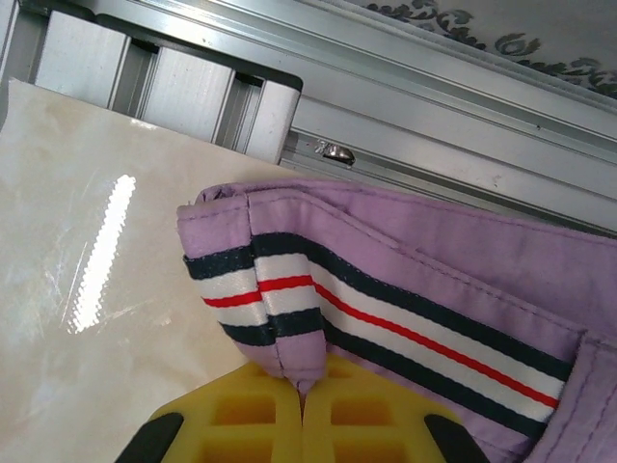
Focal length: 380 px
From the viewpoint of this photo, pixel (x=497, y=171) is 0.140 metres away.
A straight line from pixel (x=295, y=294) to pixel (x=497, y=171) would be 0.103 metres long.
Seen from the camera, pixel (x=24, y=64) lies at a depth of 0.103 metres.
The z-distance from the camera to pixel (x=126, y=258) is 0.090 metres.
